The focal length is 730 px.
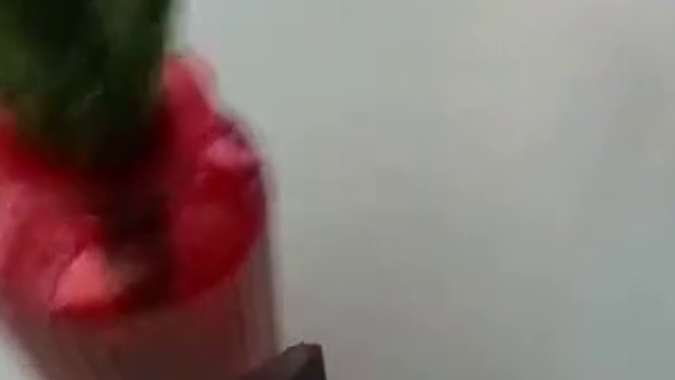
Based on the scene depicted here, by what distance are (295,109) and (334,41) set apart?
40 mm

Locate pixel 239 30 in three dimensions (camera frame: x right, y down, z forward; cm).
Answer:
(-3.7, -6.3, 31.3)

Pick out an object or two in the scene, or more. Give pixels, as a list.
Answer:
- red vase (104, 300)

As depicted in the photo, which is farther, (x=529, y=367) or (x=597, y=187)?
(x=597, y=187)

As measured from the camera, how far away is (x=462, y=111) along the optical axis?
301mm

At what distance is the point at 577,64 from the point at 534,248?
0.103m

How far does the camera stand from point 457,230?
267mm

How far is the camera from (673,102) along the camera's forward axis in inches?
12.43

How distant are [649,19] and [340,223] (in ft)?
0.646

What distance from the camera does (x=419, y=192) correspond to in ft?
0.903

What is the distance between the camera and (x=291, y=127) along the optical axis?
288 mm

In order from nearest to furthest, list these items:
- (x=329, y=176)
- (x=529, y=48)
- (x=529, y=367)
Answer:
1. (x=529, y=367)
2. (x=329, y=176)
3. (x=529, y=48)

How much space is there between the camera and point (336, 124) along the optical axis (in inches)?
11.43

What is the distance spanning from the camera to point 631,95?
12.39 inches

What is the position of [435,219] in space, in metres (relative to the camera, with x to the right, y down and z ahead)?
(0.037, 0.011, 0.269)

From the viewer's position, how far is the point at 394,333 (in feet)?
0.790

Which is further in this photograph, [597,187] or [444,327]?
[597,187]

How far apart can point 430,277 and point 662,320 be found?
8.9 cm
